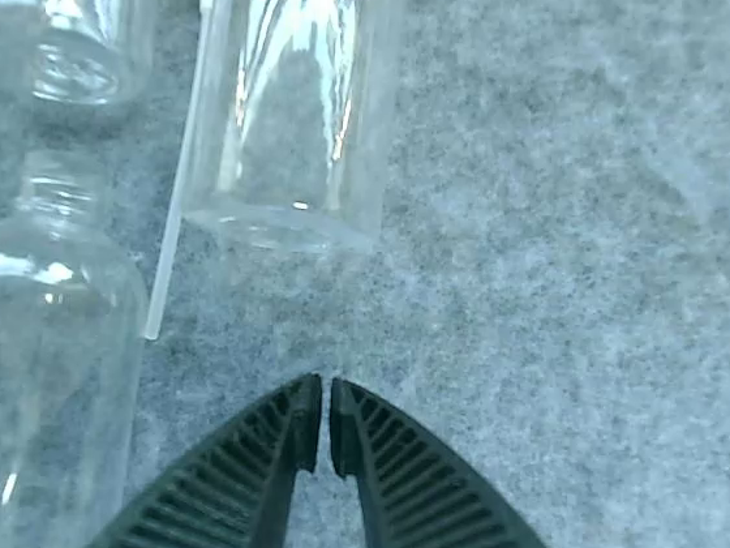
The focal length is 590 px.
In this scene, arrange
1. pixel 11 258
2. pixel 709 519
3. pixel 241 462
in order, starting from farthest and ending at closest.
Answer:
pixel 11 258 → pixel 709 519 → pixel 241 462

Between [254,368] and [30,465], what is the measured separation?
5.8 centimetres

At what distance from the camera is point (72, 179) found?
0.498 feet

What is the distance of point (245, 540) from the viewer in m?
0.082

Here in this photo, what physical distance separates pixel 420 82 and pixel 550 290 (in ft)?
0.199

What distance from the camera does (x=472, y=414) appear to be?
13.5cm

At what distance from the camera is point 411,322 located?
13.9cm

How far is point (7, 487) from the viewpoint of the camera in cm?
14.0

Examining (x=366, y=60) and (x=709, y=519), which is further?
(x=366, y=60)

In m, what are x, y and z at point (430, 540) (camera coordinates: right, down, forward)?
(0.009, 0.038, 0.082)

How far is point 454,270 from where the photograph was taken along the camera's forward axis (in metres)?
0.140

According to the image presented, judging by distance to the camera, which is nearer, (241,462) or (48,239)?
(241,462)

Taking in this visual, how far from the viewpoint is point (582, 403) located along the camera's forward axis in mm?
133

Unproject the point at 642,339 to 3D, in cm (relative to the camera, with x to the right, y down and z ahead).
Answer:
(6.3, 1.5, 13.4)

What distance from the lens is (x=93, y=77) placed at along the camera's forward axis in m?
0.154

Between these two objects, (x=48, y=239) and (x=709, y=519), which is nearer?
(x=709, y=519)

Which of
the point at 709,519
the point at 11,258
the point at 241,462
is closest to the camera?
the point at 241,462

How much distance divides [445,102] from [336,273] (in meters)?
0.050

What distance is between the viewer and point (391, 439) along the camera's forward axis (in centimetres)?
10.4

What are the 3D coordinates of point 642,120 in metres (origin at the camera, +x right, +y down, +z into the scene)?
(0.066, -0.037, 0.142)

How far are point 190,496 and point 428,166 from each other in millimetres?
92

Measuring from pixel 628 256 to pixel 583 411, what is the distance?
1.48 inches

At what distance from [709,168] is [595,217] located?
0.029 m
